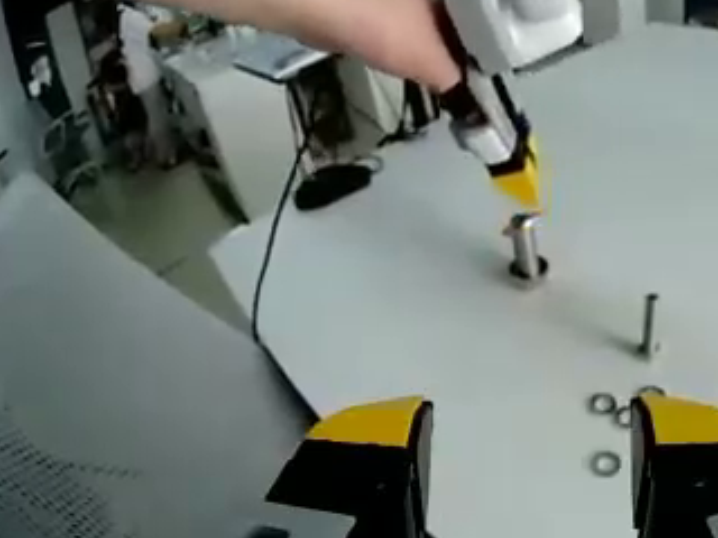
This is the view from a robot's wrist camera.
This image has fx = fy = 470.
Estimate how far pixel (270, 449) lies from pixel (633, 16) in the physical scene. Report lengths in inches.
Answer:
144.6
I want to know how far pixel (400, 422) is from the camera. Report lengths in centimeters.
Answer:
10.0
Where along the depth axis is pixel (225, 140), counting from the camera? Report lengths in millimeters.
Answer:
2045
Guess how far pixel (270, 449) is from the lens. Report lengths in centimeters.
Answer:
36.2
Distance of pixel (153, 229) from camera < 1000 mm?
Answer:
no
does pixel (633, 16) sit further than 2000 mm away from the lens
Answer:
yes
